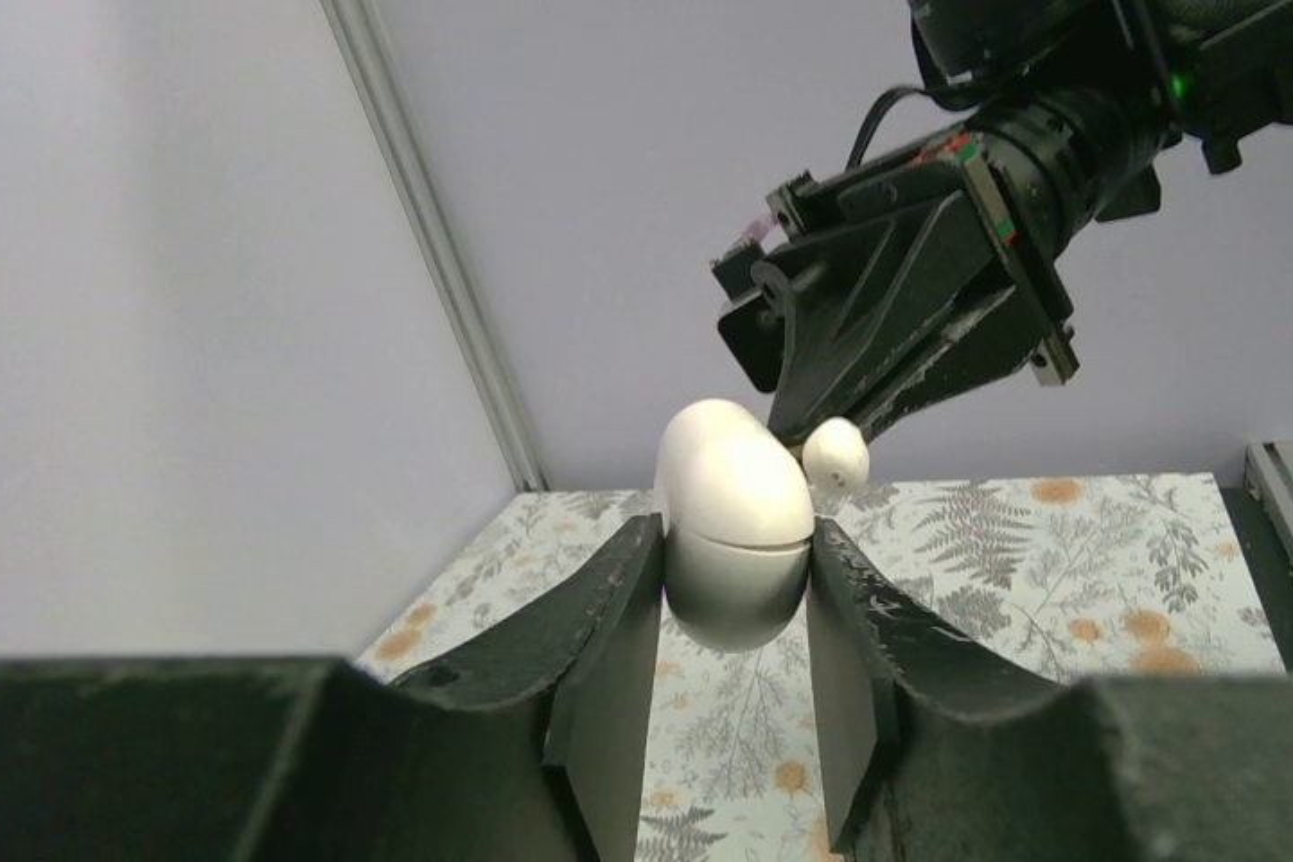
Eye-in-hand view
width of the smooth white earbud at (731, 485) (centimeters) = 2.6
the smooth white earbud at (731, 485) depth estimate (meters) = 0.130
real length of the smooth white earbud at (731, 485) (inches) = 1.8
